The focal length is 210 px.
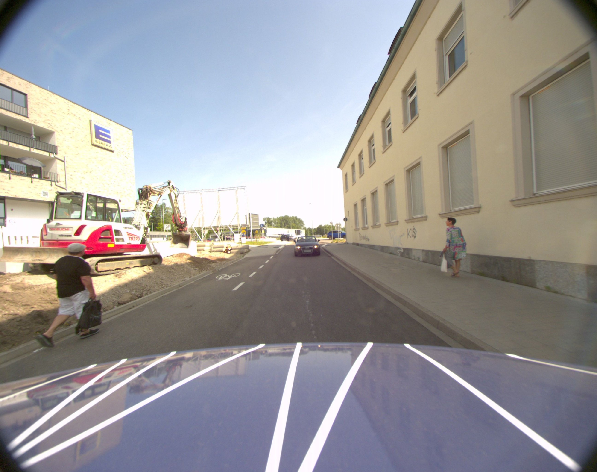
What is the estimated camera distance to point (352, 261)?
10836 mm

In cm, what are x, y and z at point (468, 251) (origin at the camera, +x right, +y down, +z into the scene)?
(439, 35, 545)

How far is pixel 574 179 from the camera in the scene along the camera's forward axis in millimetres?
3733

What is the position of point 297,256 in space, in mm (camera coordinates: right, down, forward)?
(-148, 1254, 14314)

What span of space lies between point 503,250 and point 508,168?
1.89 meters

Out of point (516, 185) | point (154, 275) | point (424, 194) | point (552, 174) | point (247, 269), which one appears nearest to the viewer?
point (552, 174)

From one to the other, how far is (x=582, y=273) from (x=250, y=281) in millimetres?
8077

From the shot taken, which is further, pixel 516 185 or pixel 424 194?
pixel 424 194

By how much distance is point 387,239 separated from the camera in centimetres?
1173

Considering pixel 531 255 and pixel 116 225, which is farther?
pixel 116 225

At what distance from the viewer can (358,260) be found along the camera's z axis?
10.7 m

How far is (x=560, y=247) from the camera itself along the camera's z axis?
152 inches

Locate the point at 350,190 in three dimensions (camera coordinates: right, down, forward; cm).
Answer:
(481, -446, 1972)

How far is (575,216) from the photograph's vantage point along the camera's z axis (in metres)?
3.60

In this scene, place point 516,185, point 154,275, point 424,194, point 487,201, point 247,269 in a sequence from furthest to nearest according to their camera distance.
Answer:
1. point 247,269
2. point 424,194
3. point 154,275
4. point 487,201
5. point 516,185

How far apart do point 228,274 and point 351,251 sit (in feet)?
28.7

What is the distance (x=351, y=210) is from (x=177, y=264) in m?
15.0

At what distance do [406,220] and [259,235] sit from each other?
23305mm

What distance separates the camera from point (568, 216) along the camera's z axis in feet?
12.1

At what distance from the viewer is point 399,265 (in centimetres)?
873

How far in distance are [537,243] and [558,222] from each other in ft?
1.75

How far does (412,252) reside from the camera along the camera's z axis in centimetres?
904

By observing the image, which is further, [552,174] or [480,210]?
[480,210]
